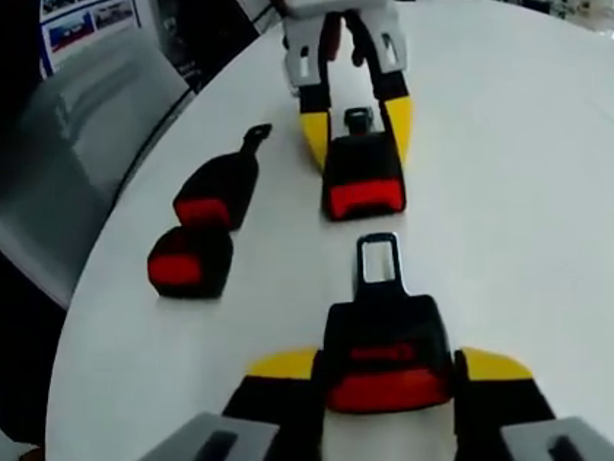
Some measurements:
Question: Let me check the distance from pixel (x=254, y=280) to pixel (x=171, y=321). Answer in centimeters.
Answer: My estimate is 6.3 centimeters.

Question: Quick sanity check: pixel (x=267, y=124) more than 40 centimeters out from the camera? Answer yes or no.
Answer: No.

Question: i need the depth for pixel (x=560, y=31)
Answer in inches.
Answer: The depth is 20.1 inches.

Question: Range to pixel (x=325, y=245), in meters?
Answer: The camera is 0.188 meters from pixel (x=325, y=245).

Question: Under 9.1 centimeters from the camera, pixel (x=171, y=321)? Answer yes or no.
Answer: No.

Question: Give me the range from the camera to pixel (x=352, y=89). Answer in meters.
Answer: Its depth is about 0.349 meters.

